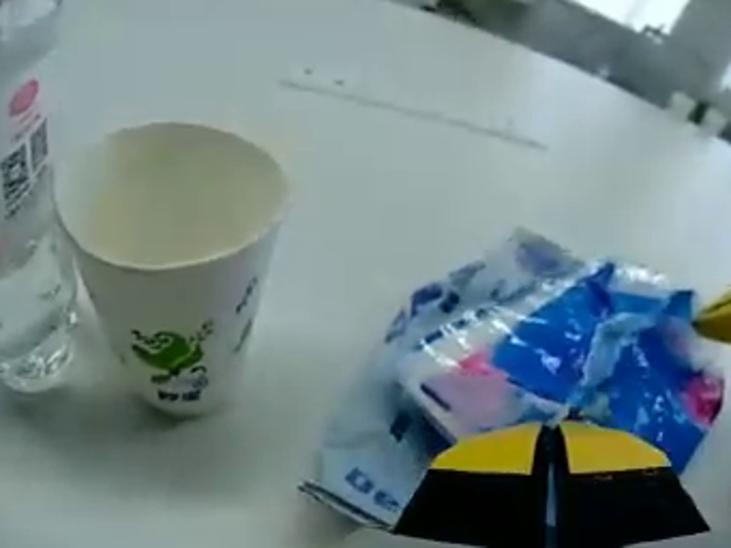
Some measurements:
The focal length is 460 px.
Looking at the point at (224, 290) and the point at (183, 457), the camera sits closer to the point at (224, 290).
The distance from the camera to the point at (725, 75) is 1.901 m.
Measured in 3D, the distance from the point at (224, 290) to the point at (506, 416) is 0.096 m.
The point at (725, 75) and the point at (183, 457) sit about 3.060 m from each other.
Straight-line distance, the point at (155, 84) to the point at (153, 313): 0.291 m.
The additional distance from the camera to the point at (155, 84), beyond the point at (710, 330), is 0.154 m.
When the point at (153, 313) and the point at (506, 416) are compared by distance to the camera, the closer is the point at (153, 313).
